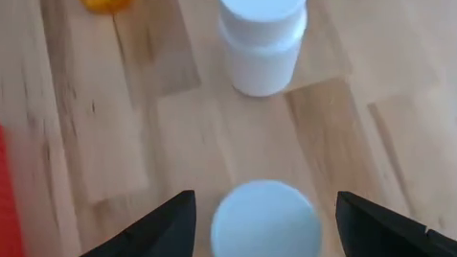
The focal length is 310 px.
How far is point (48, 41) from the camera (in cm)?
19.6
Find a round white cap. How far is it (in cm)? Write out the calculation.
Location: (266, 224)
Endpoints: (211, 238), (321, 238)
Span in pixels = 321 - 211 = 110 px
Physical span: about 3.5 cm
Depth = focal length * physical span / span in pixels = 310 * 3.5 / 110 = 9.9 cm
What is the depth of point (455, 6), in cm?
19.1
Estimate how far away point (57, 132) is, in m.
0.18
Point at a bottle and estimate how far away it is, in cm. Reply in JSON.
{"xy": [264, 14], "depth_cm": 11.5}
